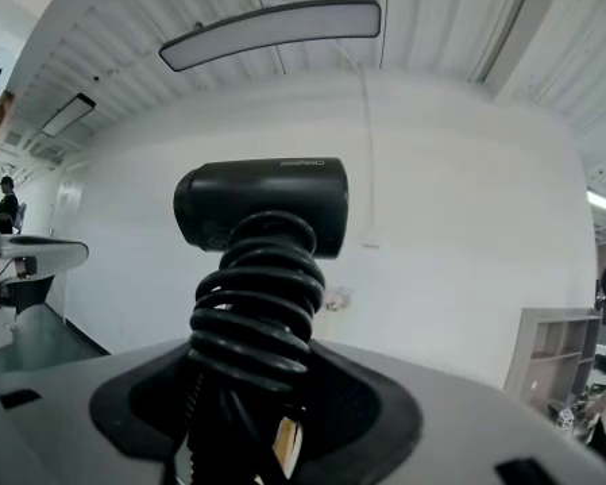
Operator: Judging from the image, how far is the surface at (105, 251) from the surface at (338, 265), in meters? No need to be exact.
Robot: 1.99 meters
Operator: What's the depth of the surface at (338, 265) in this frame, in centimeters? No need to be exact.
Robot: 109 centimeters
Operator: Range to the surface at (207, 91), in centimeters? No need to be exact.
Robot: 148 centimeters
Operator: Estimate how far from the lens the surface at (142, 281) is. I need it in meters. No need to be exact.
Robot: 1.22 meters
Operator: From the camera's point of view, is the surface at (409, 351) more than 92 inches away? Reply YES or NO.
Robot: NO
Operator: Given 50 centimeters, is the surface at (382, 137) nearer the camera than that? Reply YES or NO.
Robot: NO
